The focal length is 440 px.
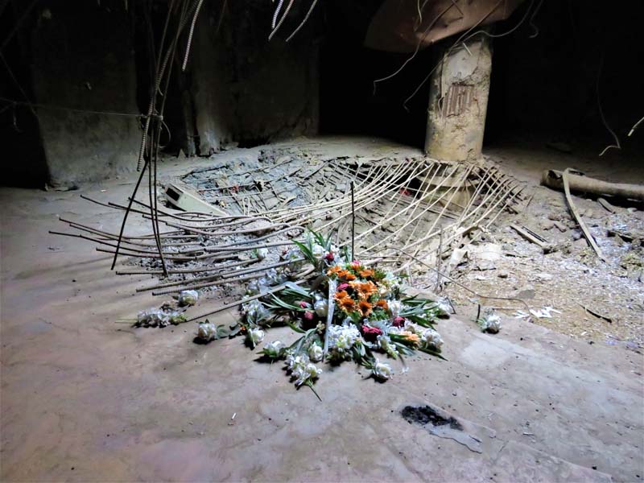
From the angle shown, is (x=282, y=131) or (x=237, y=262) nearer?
(x=237, y=262)

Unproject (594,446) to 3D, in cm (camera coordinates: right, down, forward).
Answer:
(69, 52, 111)

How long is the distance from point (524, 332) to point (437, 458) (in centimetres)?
107

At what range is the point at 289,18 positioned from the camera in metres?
5.27

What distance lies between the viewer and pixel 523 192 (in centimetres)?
394

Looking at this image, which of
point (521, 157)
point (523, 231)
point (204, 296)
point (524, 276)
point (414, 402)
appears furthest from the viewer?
point (521, 157)

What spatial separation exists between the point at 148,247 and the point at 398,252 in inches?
64.4

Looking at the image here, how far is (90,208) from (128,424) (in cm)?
237

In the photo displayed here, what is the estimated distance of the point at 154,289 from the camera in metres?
1.82

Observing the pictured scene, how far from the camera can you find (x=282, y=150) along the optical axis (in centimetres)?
468

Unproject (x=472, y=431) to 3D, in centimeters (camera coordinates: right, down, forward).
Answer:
(38, 49, 112)

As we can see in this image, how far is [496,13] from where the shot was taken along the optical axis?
3.80 metres

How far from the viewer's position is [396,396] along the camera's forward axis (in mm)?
1257

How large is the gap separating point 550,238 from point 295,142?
296 centimetres

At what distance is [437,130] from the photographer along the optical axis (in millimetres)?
4285

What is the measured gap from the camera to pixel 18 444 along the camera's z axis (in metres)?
1.00

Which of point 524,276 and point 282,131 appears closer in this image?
point 524,276

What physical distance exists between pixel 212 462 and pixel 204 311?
0.78 meters

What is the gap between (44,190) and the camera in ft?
11.4

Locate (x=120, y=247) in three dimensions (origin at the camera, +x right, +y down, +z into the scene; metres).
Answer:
(-0.85, 0.03, 1.84)

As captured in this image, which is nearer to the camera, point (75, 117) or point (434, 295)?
point (434, 295)

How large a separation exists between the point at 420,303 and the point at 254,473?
1036mm

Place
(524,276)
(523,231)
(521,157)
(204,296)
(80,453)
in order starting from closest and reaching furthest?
(80,453), (204,296), (524,276), (523,231), (521,157)
